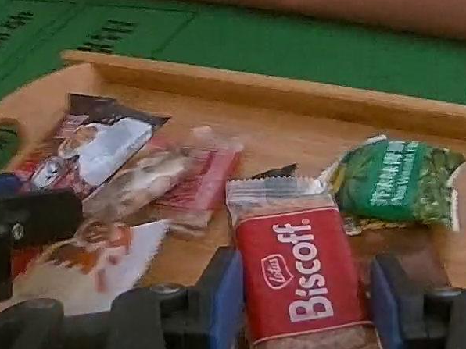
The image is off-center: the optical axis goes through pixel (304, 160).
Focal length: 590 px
<question>how far is the green packet from the camera along each axis (x right, y down, z forward)? give three numbers in centimetres.</question>
<answer>(3.8, 2.8, 27.5)</answer>
